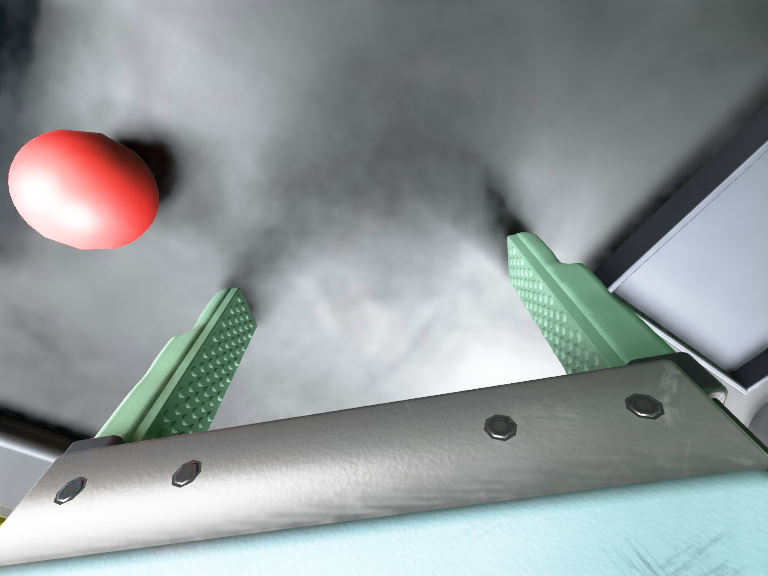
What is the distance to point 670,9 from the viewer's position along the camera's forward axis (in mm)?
109

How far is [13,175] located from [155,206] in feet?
0.11

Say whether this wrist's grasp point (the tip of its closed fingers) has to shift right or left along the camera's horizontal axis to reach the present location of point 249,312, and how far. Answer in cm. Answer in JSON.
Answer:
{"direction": "left", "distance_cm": 5.2}

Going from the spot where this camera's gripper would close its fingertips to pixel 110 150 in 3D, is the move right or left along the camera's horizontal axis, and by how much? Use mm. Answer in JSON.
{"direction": "left", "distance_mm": 74}

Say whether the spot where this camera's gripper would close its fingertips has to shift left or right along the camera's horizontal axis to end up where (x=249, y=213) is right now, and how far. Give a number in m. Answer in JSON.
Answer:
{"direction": "left", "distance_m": 0.045}

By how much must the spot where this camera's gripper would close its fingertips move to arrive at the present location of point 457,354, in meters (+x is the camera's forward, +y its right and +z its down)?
(0.019, 0.037, 0.032)

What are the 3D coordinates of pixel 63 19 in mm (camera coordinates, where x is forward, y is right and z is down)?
(108, -91, -77)

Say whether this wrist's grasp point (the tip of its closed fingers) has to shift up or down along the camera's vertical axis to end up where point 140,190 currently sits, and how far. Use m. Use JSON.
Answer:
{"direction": "up", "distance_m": 0.027}

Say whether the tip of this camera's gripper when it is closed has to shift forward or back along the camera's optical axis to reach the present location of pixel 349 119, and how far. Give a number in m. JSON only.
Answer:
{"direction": "back", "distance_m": 0.030}

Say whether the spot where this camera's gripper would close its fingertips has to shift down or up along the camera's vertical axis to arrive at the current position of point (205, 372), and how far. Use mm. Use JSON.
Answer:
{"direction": "down", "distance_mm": 28}

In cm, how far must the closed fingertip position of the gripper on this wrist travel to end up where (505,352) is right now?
6.9

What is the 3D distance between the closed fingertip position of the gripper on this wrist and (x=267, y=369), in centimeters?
6.7

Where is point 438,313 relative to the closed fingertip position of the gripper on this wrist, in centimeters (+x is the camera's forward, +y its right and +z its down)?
(0.8, 2.7, 1.3)

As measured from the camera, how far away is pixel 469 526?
0.149 feet

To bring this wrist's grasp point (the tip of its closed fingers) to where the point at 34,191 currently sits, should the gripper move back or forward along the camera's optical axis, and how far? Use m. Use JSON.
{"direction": "back", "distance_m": 0.053}

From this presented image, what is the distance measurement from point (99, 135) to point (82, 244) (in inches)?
1.27

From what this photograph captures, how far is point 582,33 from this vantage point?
112 mm

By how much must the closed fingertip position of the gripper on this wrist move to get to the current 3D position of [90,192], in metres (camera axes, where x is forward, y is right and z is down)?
(-0.050, -0.075, -0.024)

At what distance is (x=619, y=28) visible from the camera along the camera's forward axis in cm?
11.1
